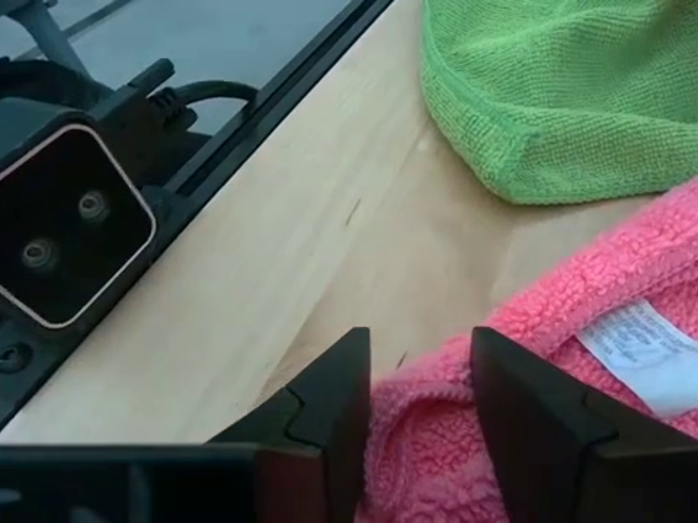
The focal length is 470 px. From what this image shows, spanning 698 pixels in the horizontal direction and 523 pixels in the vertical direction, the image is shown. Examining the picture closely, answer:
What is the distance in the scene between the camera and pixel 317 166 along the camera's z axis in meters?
0.18

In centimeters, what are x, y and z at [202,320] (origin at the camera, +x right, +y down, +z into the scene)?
(-4.3, 1.8, 14.5)

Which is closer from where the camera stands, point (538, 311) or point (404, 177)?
point (538, 311)

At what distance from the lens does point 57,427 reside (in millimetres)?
129

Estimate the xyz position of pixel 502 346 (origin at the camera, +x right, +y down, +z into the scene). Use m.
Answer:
(0.030, 0.017, 0.091)

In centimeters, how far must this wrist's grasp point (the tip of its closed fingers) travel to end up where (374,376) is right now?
2.7

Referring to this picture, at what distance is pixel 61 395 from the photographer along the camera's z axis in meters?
0.13

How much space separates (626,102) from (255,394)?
0.575 ft

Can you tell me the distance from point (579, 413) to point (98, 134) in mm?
127

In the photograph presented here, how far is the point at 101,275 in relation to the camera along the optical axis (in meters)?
0.14

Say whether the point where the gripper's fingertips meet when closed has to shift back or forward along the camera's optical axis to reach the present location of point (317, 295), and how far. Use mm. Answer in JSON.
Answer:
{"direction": "forward", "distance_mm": 39}

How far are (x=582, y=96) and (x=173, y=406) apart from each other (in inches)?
7.20

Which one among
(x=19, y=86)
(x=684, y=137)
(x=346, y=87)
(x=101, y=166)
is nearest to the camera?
(x=101, y=166)

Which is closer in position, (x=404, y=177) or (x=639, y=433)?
(x=639, y=433)

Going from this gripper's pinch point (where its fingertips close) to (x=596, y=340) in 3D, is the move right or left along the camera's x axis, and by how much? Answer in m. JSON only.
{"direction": "right", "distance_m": 0.039}

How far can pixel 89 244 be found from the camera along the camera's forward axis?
0.434 feet

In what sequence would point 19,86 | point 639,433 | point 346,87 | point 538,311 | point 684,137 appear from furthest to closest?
point 19,86, point 346,87, point 684,137, point 538,311, point 639,433

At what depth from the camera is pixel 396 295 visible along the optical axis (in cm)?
14.4

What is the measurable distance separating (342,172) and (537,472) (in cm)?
13.0

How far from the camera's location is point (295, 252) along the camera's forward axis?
0.16m

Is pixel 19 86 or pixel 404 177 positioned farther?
pixel 19 86

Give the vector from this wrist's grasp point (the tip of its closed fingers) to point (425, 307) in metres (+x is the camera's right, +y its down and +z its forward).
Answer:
(0.005, -0.005, 0.033)

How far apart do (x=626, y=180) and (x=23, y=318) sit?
0.19m

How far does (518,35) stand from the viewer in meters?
0.20

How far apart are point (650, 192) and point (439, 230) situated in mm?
78

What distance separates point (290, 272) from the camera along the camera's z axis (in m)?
0.15

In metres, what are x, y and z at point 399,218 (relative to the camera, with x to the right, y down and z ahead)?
(0.018, -0.015, 0.162)
